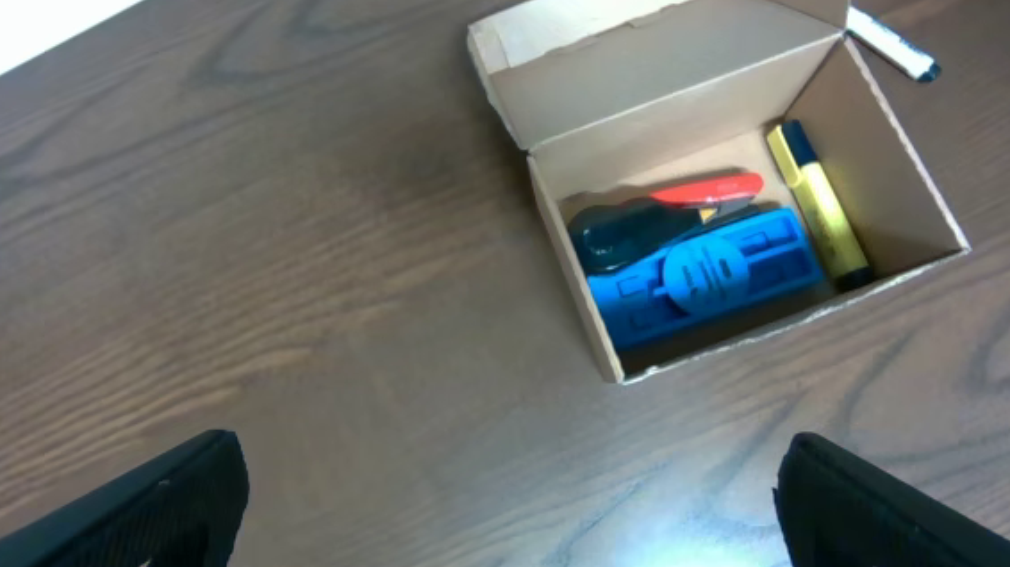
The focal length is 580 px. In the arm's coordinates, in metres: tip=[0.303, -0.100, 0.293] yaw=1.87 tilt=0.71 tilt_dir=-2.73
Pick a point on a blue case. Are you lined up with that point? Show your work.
Blue case: pixel (705, 277)
Where the gripper would land, going straight down: (546, 420)
Error right in the image ≈ 0.102 m
Error up in the image ≈ 0.090 m
Image right, in the arm's axes = (cos(yaw), sin(yaw)) = (cos(1.87), sin(1.87)) = (-0.295, 0.956)
Image up, in the arm's axes = (-sin(yaw), cos(yaw)) = (-0.956, -0.295)
Move = error right × image right + error up × image up = 0.102 × (-0.295, 0.956) + 0.090 × (-0.956, -0.295) = (-0.116, 0.071) m
Goal = tip + move = (0.303, -0.100) + (-0.116, 0.071) = (0.187, -0.029) m
Length of the move = √((-0.116)² + 0.071²) = 0.136 m
Lined up (within 0.02 m)? 0.136 ≥ 0.02, so no
